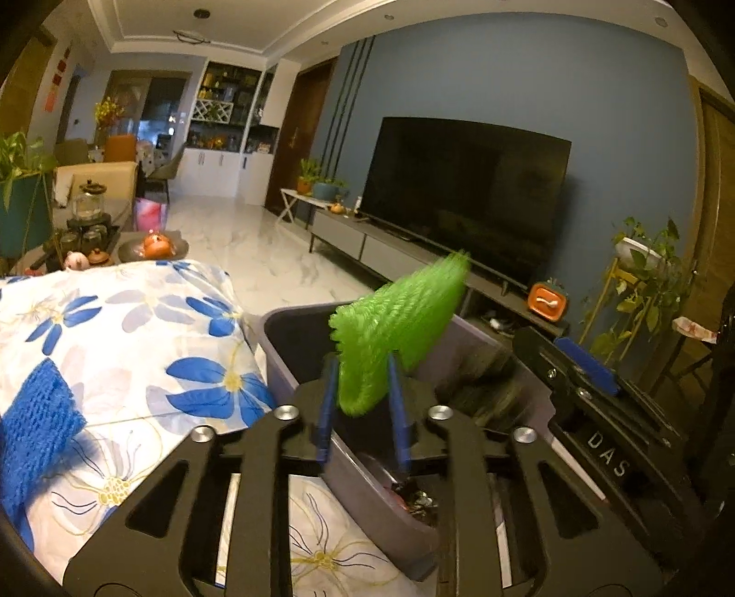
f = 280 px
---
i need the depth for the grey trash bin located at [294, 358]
Approx. 0.25 metres.
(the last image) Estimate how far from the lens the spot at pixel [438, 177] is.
Approx. 1.60 metres.
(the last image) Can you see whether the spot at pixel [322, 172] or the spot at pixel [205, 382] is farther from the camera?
The spot at pixel [322, 172].
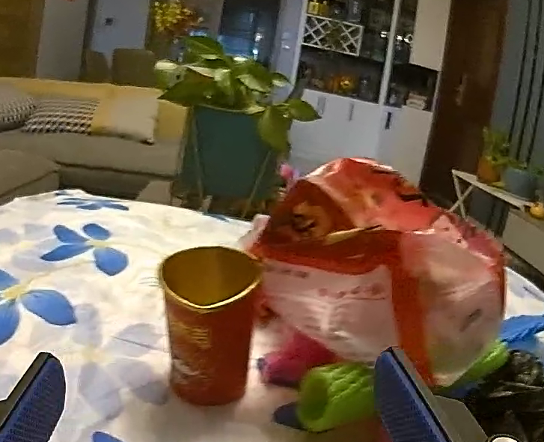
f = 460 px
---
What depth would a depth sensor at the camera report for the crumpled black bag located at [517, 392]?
Approx. 0.22 metres.
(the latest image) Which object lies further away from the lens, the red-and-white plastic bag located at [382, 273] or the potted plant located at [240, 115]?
The potted plant.
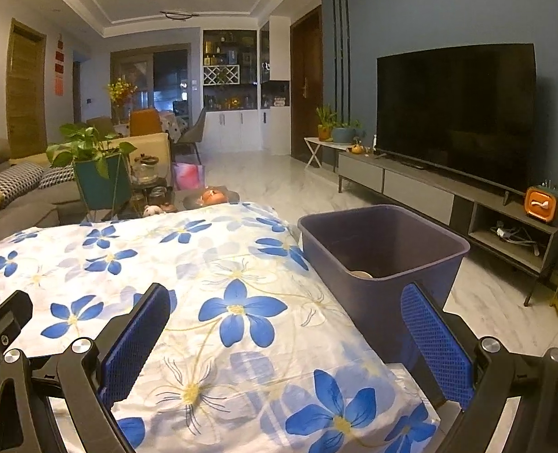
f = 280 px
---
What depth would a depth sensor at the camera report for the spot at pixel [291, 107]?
Approx. 4.29 metres.
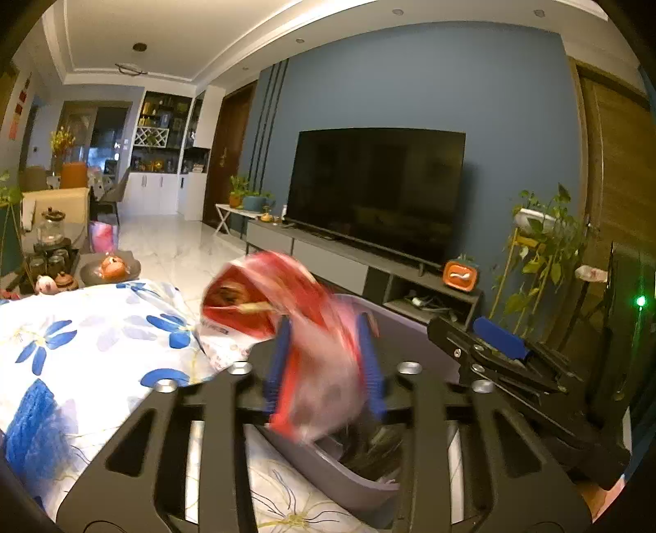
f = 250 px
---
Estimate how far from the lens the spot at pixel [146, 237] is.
Approx. 2.43 metres.
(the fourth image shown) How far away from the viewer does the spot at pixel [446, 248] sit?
Approx. 1.32 metres.
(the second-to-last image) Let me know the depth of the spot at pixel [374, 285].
Approx. 0.31 metres.
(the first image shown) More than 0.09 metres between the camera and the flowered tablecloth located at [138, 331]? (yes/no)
Yes.
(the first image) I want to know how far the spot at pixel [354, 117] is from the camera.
Approx. 2.33 metres.
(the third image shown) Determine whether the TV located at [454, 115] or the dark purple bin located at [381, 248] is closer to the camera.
The dark purple bin.
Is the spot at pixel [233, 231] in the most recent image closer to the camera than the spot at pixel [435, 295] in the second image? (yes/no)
No.
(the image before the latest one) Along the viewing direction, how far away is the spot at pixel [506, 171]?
Approx. 1.16 metres.
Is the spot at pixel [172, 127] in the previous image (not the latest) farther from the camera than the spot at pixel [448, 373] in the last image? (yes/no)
Yes.
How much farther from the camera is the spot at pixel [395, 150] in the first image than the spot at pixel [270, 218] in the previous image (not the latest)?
1.22 metres.
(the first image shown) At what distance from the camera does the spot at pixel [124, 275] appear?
Approx. 0.23 metres.
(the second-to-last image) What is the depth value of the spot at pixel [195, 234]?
Approx. 0.47 metres.
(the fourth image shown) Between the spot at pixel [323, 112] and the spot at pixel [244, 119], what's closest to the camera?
The spot at pixel [323, 112].
